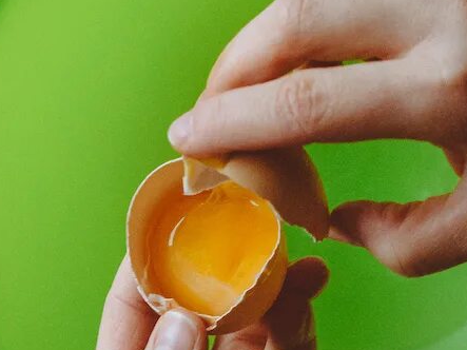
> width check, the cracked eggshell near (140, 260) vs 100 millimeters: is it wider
Nope
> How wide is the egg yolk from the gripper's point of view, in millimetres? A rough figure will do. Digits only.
33
